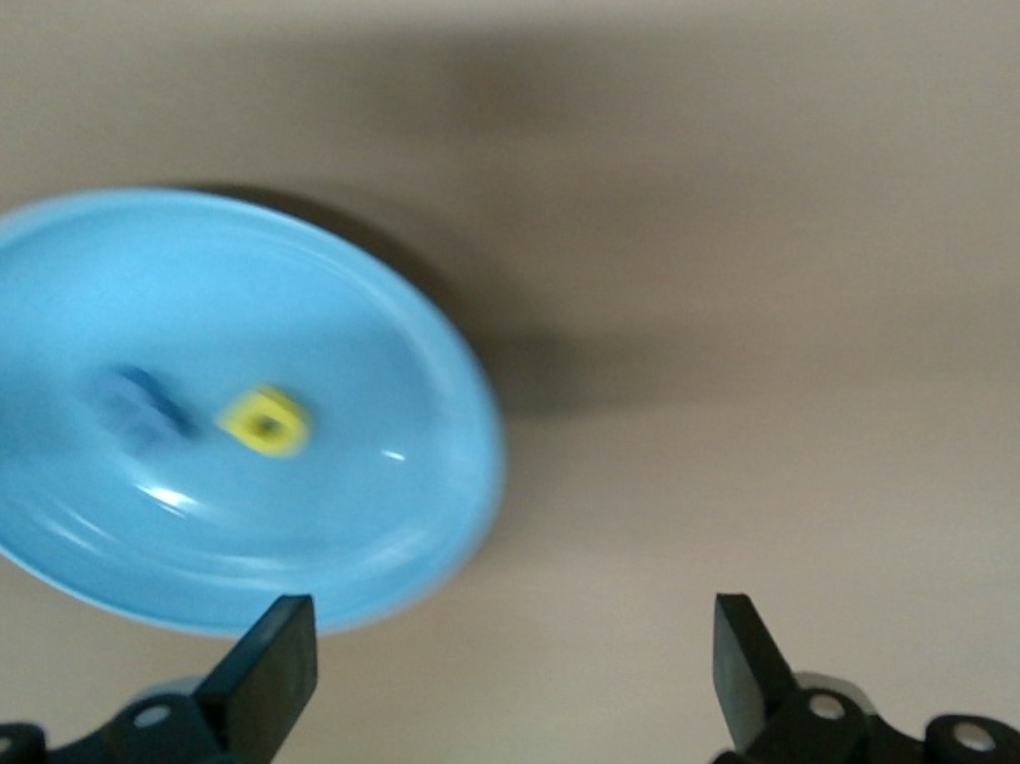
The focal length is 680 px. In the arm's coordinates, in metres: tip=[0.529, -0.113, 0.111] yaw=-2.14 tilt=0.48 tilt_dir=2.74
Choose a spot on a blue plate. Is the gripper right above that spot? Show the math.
Blue plate: pixel (157, 309)
Going straight down, the gripper lands at: (505, 353)
Gap right in the image ≈ -0.121 m
Gap up in the image ≈ 0.031 m
Image right, in the arm's axes = (cos(yaw), sin(yaw)) = (cos(-2.14), sin(-2.14)) = (-0.539, -0.842)
Image up, in the arm's axes = (-sin(yaw), cos(yaw)) = (0.842, -0.539)
Move = gap right × image right + gap up × image up = -0.121 × (-0.539, -0.842) + 0.031 × (0.842, -0.539) = (0.091, 0.085) m
New position = tip + move = (0.529, -0.113) + (0.091, 0.085) = (0.620, -0.028) m
Length of the move = √(0.091² + 0.085²) = 0.125 m
Lined up (within 0.02 m)? 0.125 ≥ 0.02, so no
